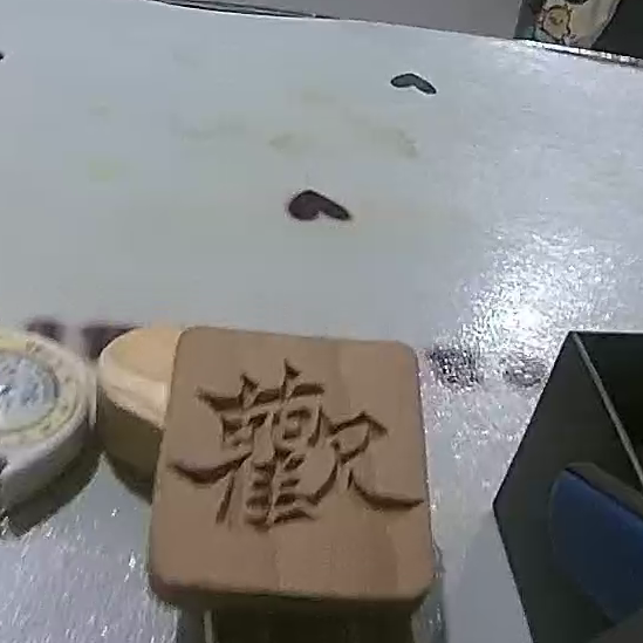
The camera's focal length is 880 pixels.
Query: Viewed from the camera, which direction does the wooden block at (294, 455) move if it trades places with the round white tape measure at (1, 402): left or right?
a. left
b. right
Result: a. left
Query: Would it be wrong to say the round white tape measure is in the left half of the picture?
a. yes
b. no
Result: b. no
